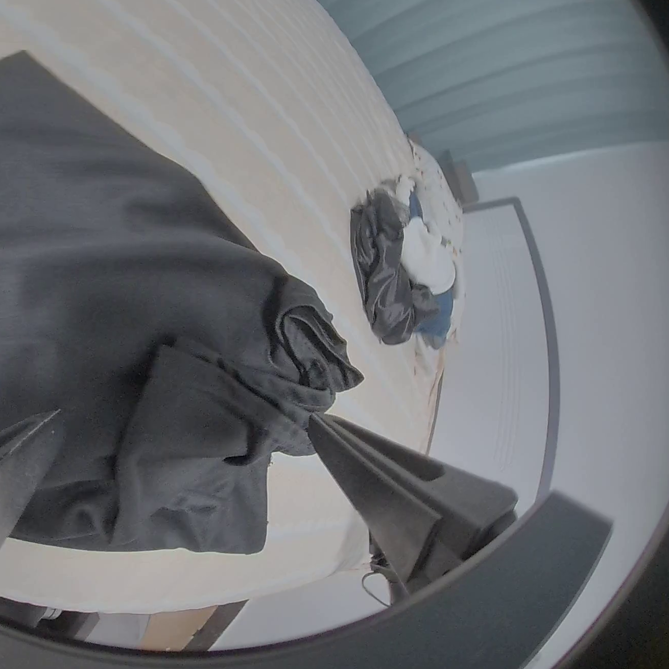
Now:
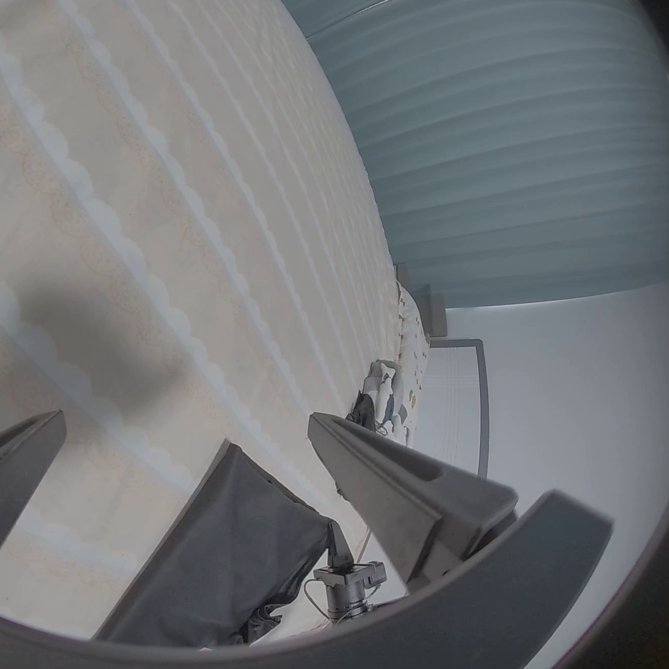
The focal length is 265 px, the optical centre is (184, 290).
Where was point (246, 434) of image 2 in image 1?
[81, 75]
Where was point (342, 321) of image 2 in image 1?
[298, 79]
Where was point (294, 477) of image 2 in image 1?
[248, 219]
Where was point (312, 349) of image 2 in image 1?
[230, 60]
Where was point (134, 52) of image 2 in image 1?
out of view
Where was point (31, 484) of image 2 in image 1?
on the gripper
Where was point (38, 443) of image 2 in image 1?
on the gripper
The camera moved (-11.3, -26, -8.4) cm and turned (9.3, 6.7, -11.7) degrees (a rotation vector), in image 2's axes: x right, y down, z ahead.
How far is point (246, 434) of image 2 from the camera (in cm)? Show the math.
Match in image 1: (81, 75)
Lens distortion: too large to triangulate
Estimated depth ~ 22.9 cm
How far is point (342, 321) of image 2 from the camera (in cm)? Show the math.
Match in image 1: (298, 79)
Lens distortion: too large to triangulate
Estimated depth ~ 43.0 cm
